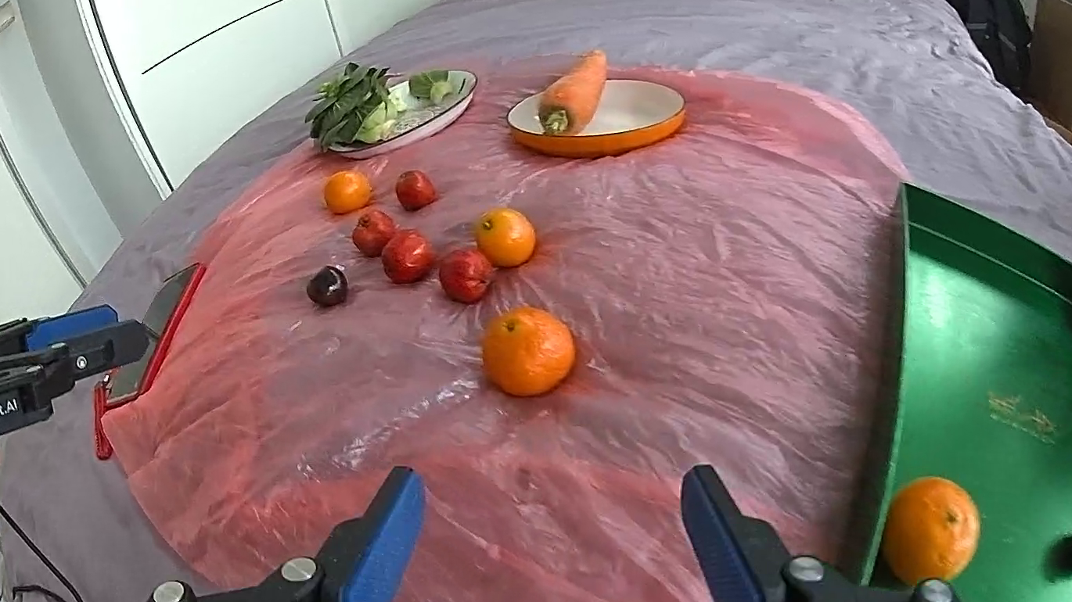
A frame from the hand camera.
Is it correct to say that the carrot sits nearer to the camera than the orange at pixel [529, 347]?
no
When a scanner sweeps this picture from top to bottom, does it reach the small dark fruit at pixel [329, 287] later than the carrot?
yes
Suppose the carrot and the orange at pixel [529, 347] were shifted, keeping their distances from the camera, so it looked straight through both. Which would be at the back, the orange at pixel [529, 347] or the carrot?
the carrot
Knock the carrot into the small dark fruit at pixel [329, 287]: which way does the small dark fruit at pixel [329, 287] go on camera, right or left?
left
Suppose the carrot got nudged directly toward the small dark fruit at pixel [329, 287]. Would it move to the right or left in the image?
left
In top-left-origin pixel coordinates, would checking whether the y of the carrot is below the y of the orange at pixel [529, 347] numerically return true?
yes
